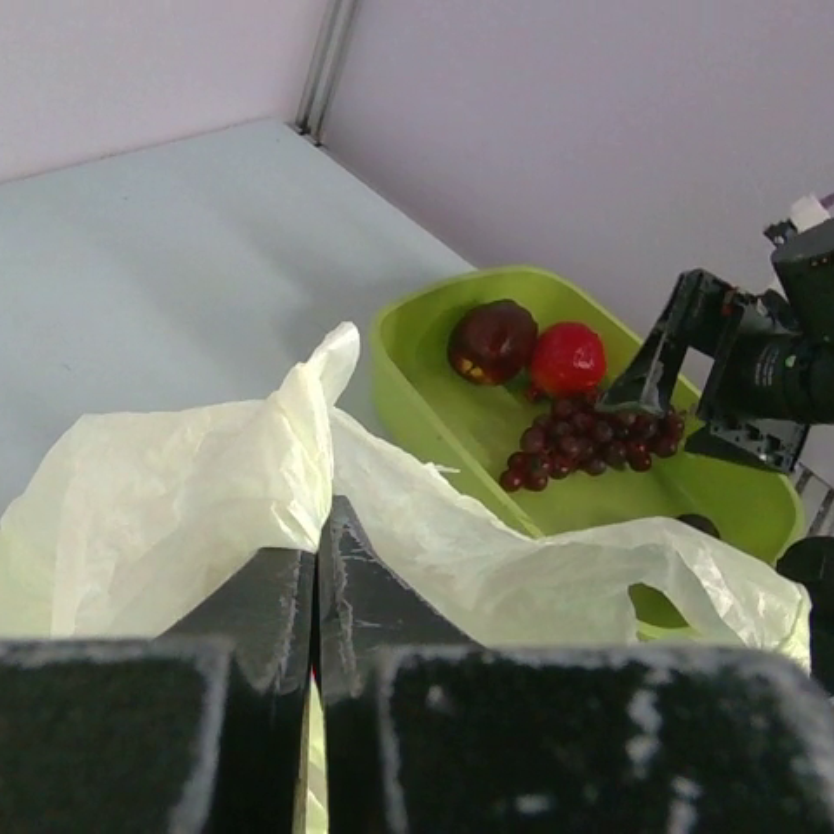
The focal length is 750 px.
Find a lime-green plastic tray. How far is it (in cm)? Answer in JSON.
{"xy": [754, 508], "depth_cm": 65.2}
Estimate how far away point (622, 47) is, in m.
0.741
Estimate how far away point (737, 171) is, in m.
0.718
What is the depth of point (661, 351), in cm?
51.3
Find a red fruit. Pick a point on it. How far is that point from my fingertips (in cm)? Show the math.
Where the fingertips would meet: at (320, 514), depth ~ 14.9 cm
Red fruit: at (494, 334), depth ~ 69.2 cm
Forward = object depth - fingertip depth = 69.2 - 14.9 = 54.3 cm
Right of the fingertips ~ 15.4 cm
Down from the fingertips ~ -9.6 cm
Total distance = sqrt(forward**2 + right**2 + down**2) = sqrt(54.3**2 + 15.4**2 + (-9.6)**2) = 57.3 cm
